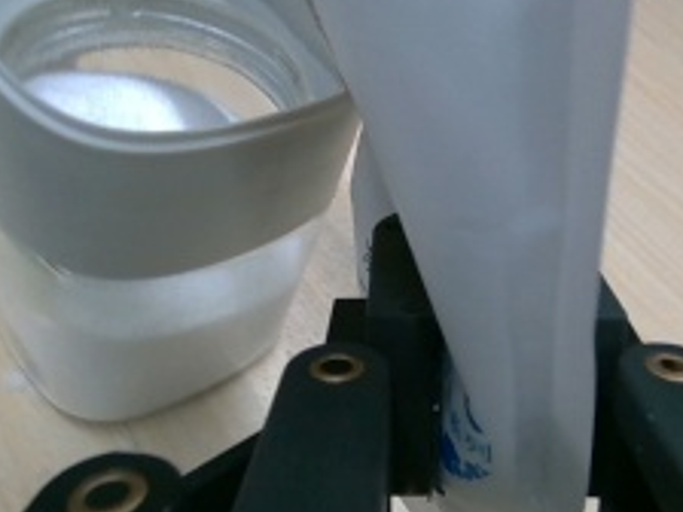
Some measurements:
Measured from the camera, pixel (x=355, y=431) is 6.4 cm away.
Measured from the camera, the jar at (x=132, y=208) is 11.2 cm away.
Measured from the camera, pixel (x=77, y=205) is 11.1 cm away.
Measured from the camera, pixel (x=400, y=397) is 7.9 cm away.
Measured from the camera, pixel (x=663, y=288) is 27.0 cm away.
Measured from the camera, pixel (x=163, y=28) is 16.7 cm away.
